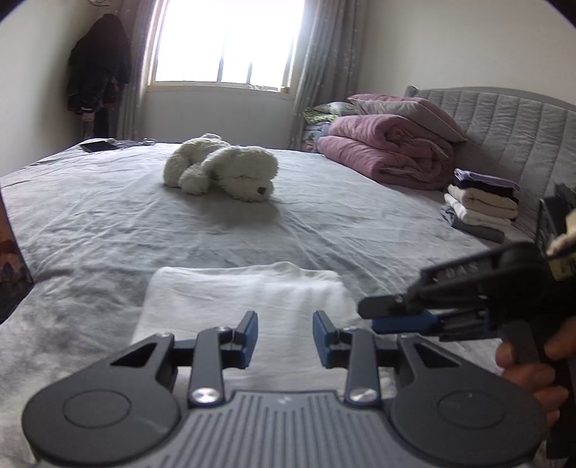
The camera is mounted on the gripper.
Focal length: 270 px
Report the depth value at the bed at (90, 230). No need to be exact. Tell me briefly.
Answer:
It's about 31 cm away.
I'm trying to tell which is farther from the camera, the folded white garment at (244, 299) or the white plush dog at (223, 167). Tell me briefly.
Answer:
The white plush dog is the more distant one.
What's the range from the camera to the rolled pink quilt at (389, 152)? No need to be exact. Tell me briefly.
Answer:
Roughly 104 cm from the viewpoint.
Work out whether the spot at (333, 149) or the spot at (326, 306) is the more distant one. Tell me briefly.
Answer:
The spot at (333, 149).
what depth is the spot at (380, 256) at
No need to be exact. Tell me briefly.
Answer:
It's 39 cm away.
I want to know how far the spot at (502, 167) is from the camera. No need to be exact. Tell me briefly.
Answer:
The spot at (502, 167) sits about 84 cm away.
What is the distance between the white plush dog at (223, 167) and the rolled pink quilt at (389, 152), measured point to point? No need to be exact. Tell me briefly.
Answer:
Estimated: 82 cm.
